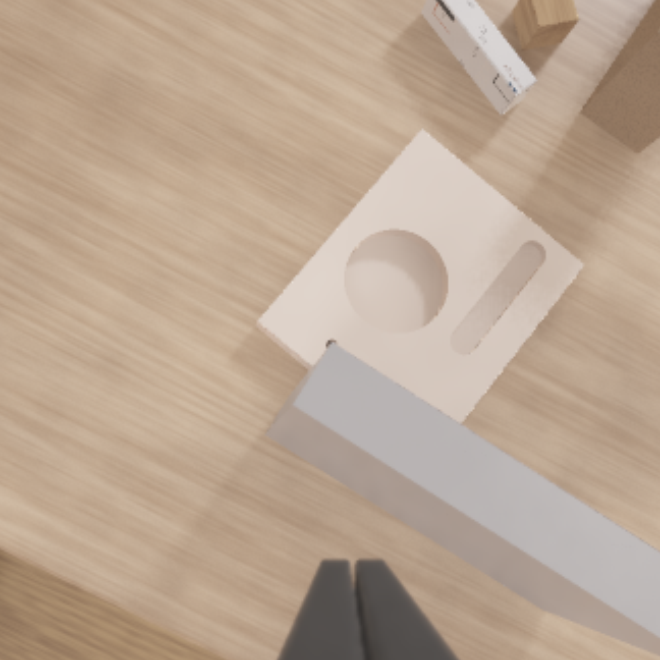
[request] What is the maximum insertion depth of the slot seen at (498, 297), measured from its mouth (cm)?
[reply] 0.6 centimeters
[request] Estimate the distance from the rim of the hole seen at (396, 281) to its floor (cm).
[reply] 1.0 centimeters
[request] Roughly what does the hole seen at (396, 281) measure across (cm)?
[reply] 5.1 centimeters
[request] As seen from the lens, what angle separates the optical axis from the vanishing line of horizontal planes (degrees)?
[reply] 76 degrees
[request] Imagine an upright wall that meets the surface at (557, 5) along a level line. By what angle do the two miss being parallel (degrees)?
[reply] 90 degrees
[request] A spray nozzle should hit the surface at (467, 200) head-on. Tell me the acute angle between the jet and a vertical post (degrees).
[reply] 0 degrees
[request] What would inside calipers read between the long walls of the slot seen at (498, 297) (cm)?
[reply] 1.4 centimeters
